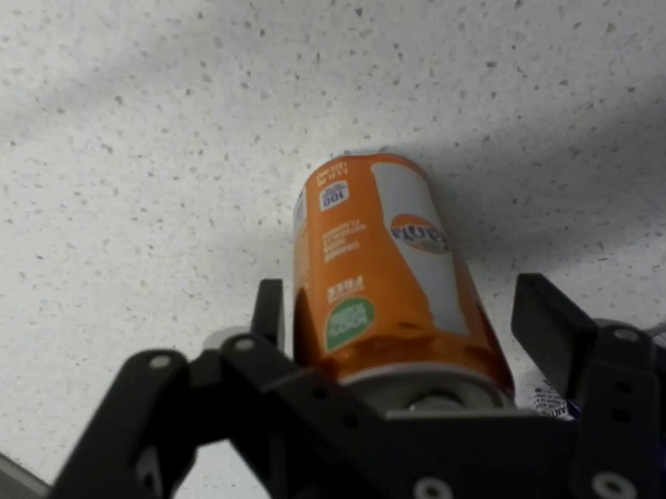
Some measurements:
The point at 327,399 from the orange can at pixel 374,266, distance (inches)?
2.2 inches
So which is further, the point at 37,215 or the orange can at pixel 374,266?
the point at 37,215
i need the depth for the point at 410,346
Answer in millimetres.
121 millimetres
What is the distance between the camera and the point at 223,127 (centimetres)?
18.4 centimetres
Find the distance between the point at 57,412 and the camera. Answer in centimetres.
27.6 centimetres
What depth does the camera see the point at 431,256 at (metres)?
0.144 metres
